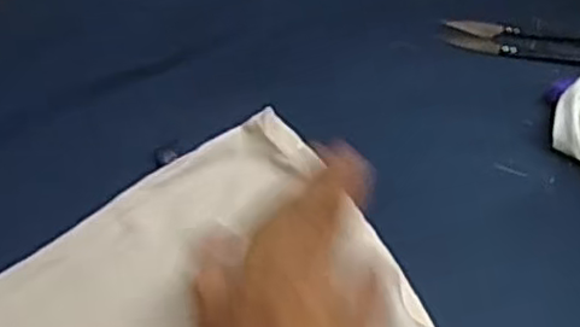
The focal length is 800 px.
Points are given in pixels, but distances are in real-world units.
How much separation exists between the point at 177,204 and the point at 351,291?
0.484 feet

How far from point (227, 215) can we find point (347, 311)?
0.131m

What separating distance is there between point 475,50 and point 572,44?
0.060 m

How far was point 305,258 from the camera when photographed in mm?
355

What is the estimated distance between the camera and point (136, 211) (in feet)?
1.550

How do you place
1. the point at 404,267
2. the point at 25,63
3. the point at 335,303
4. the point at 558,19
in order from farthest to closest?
the point at 25,63 → the point at 558,19 → the point at 404,267 → the point at 335,303

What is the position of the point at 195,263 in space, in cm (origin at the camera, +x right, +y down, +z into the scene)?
(-4.5, 4.8, 38.7)

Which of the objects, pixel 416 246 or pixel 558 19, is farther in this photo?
pixel 558 19

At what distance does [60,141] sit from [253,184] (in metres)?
0.158

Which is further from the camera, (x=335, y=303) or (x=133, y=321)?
(x=133, y=321)

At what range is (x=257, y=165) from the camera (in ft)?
1.554

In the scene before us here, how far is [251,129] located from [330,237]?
132 mm

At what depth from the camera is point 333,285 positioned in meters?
0.357

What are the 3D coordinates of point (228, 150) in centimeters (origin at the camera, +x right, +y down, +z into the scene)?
(-3.6, -0.8, 48.0)

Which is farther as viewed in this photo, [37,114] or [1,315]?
[37,114]

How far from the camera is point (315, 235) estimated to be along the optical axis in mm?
362

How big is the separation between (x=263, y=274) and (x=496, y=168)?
17.8 cm

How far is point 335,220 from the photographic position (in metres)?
0.370

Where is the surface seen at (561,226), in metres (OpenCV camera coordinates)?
(0.151, 0.035, 0.434)

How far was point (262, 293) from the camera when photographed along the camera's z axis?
350 millimetres

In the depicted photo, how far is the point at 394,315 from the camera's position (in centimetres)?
40.8

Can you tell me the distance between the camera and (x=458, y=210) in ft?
1.471

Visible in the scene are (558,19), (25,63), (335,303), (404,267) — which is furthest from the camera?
(25,63)
